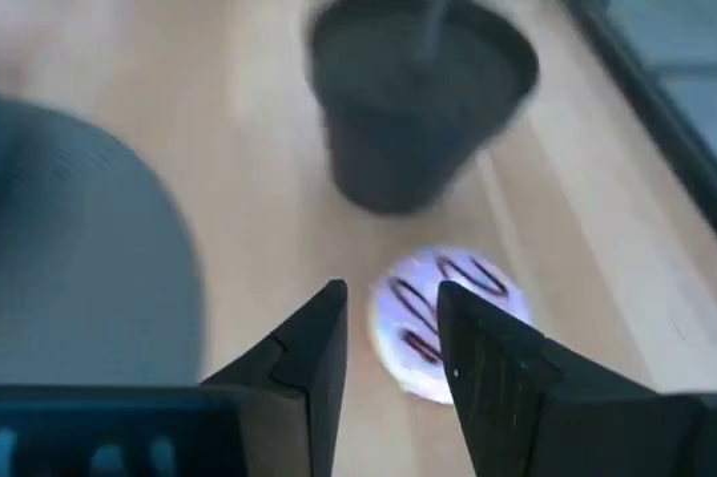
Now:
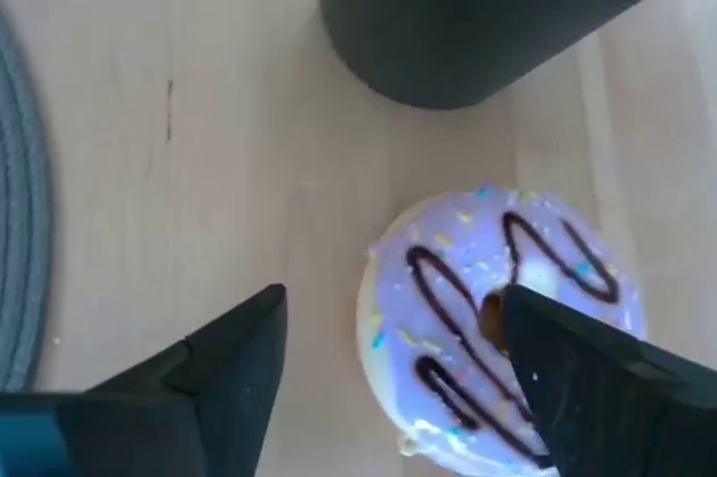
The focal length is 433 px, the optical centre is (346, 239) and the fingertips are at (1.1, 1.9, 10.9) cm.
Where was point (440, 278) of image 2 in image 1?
[410, 293]
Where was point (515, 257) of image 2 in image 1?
[447, 278]
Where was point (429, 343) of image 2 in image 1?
[406, 323]
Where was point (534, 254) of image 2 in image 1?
[455, 274]
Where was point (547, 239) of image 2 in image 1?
[462, 267]
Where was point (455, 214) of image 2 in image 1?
[414, 262]
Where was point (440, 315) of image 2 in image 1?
[412, 310]
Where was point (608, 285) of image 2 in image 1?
[500, 289]
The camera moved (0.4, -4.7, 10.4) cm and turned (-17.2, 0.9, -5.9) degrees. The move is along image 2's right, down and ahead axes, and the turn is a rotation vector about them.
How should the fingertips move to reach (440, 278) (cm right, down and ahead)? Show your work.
In image 1: (410, 293)
Lens distortion: small
Corrected for the turn = (410, 293) rotated by (17.2, -0.9, 5.9) degrees = (404, 168)
Disparity in y = 168 - 278 = -110 px
Pixels from centre = 168 - 239 = -71 px
Depth = (focal length * move down - pixels from centre * move ahead) / disparity = (433 * (-4.7) - (-71) * 10.4) / (-110) = (-2035.1 - (-738.4)) / (-110) = -1296.7 / (-110) = 11.8 cm
Right of the camera = (x - centre x) * depth / focal length = (440 - 346) * 11.8 / 433 = 2.6 cm
Down from the camera = (y - centre y) * depth / focal length = (278 - 239) * 11.8 / 433 = 1.1 cm
Offset = (right, down, depth) - fingertips = (2.6, 1.1, 11.8) - (1.1, 1.9, 10.9) = (1.5, -0.8, 0.9) cm
Would the fingertips close on that exact spot? maybe
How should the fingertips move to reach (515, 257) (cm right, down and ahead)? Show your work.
In image 1: (447, 278)
Lens distortion: small
Corrected for the turn = (447, 278) rotated by (17.2, -0.9, 5.9) degrees = (443, 157)
Disparity in y = 157 - 257 = -100 px
Pixels from centre = 157 - 239 = -82 px
Depth = (focal length * move down - pixels from centre * move ahead) / disparity = (433 * (-4.7) - (-82) * 10.4) / (-100) = (-2035.1 - (-852.8)) / (-100) = -1182.3 / (-100) = 11.8 cm
Right of the camera = (x - centre x) * depth / focal length = (515 - 346) * 11.8 / 433 = 4.6 cm
Down from the camera = (y - centre y) * depth / focal length = (257 - 239) * 11.8 / 433 = 0.5 cm
Offset = (right, down, depth) - fingertips = (4.6, 0.5, 11.8) - (1.1, 1.9, 10.9) = (3.5, -1.4, 0.9) cm
Would the fingertips close on that exact spot? maybe
